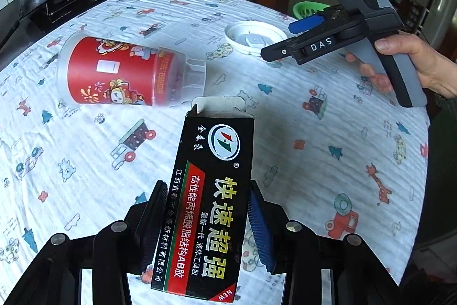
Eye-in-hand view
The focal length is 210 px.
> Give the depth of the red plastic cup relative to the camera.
18.0 cm.
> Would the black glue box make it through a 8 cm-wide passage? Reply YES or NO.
YES
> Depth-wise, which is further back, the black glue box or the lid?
The more distant is the lid.
